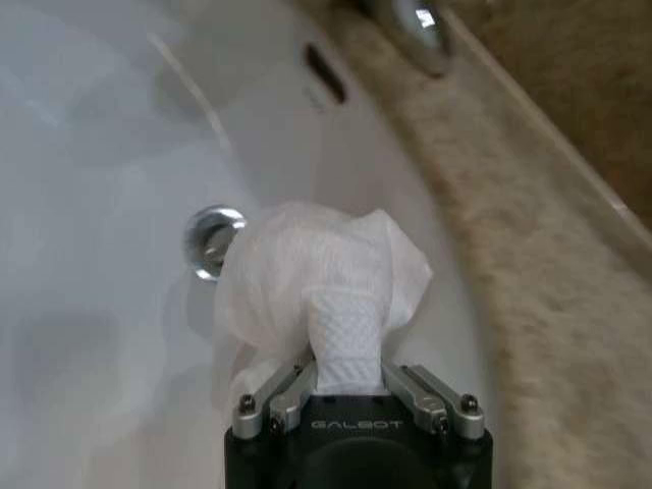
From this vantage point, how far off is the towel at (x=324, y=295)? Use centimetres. 17.4 cm
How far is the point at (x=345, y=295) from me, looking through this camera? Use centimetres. 17.5 cm
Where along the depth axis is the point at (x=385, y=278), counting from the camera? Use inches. 7.6 in
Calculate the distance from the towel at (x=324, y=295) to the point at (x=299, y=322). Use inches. 0.7 in
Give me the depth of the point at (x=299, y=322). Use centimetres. 17.8 cm
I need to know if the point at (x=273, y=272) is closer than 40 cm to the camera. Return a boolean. true
